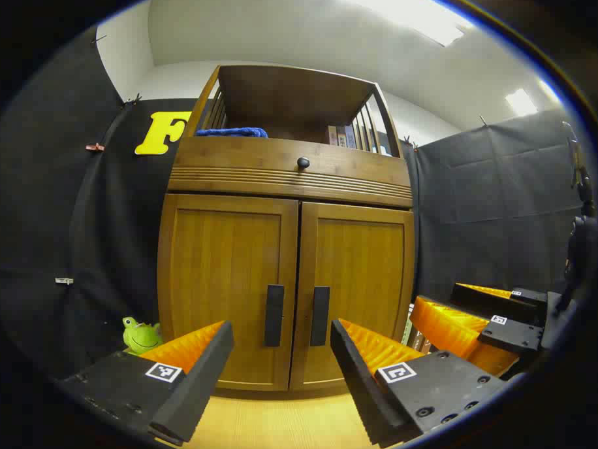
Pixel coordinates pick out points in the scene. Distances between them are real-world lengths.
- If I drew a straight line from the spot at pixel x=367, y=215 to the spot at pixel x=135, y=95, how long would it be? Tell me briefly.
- I get 159.9 cm.
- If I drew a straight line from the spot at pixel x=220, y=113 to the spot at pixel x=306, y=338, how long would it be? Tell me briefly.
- I get 90.1 cm.
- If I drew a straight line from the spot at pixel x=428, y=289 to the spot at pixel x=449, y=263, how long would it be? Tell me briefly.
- I get 21.7 cm.
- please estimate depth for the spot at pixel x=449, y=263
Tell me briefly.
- The depth is 96.7 cm.
